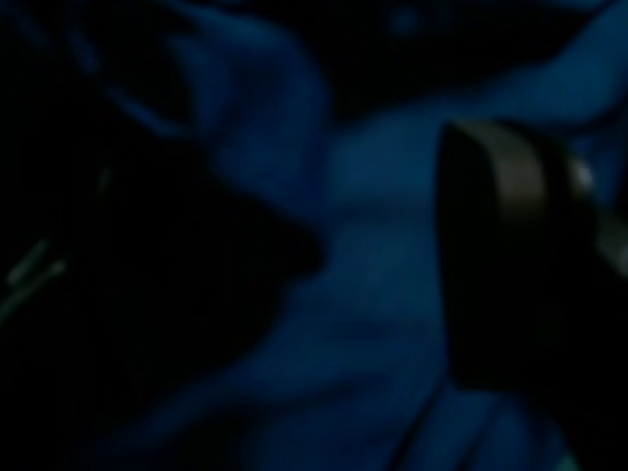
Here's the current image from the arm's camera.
What is the depth value of the point at column 413, row 390?
About 158 mm.

Is it the point at column 128, row 114 or the point at column 405, row 439 that's closer to the camera?
The point at column 128, row 114.

For this image, determine the depth of the point at column 226, row 412.
About 137 mm.

Let me know whether the point at column 419, row 331 is farther from the camera than 100 mm. Write 1 for yes and 0 for no.
1

Please report the distance between the lens and the point at column 368, row 201.
About 156 mm.

Could you tell me how far apart the point at column 413, row 390 and the point at column 423, row 348 really are?
About 11 mm.

